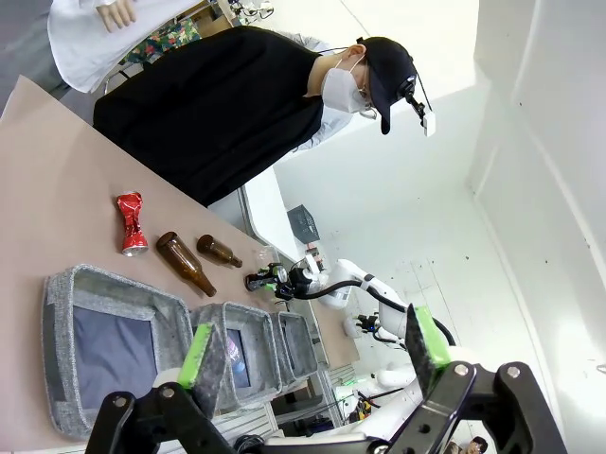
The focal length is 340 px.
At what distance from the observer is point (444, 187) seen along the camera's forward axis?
335.1 cm

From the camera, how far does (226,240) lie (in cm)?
109.0

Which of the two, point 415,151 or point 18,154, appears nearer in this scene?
point 18,154

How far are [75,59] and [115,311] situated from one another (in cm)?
57.6

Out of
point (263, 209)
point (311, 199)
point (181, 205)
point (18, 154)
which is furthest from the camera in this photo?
point (311, 199)

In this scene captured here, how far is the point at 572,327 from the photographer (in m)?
2.031

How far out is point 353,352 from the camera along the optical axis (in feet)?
8.985

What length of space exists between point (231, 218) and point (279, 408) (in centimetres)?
149.0

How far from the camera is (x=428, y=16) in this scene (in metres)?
3.506

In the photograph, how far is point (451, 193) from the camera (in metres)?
3.454

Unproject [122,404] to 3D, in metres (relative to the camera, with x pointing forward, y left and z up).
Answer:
(0.086, 0.055, -0.053)

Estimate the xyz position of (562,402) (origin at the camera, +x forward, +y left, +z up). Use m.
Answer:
(2.388, -2.573, -1.692)

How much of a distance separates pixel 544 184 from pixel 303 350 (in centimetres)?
193.7

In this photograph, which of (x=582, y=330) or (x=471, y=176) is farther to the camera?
(x=471, y=176)

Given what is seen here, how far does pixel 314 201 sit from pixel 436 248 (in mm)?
1382

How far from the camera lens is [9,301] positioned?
0.321 m

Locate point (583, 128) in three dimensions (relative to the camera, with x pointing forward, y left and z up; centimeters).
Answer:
(128.6, -144.7, 53.8)

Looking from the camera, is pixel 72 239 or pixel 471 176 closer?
pixel 72 239

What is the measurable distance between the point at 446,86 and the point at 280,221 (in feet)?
4.868

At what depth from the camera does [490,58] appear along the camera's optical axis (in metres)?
1.868

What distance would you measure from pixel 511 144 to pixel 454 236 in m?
1.383

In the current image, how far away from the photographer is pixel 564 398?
2.343 m

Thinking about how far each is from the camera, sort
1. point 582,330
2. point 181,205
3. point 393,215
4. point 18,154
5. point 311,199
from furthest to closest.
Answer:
1. point 393,215
2. point 311,199
3. point 582,330
4. point 181,205
5. point 18,154
